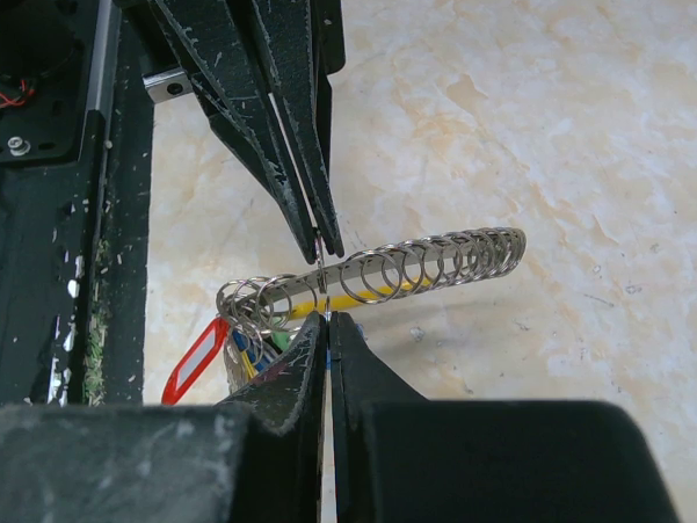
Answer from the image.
Input: Estimate how far from the lens the spot at pixel (299,4) is. Answer in inches.
Output: 4.8
Input: Is the distance from the camera to the spot at pixel (121,314) smaller than the distance from the camera to the spot at pixel (408,502)? Yes or no?
Output: No
Input: In terms of distance from the camera, by what margin does the spot at pixel (123,89) exceed the spot at pixel (283,360)? Answer in inches.
Output: 10.7
